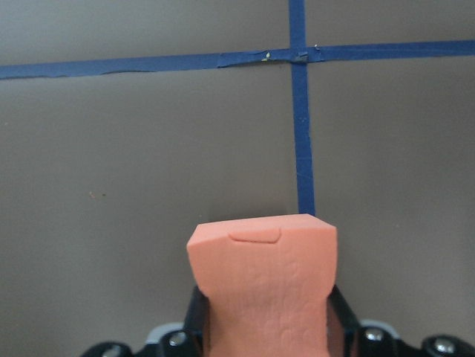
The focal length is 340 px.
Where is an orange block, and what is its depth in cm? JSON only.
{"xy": [264, 271], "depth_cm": 14.2}
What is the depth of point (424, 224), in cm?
20.5
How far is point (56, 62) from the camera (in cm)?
21.6
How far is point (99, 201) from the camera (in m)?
0.209
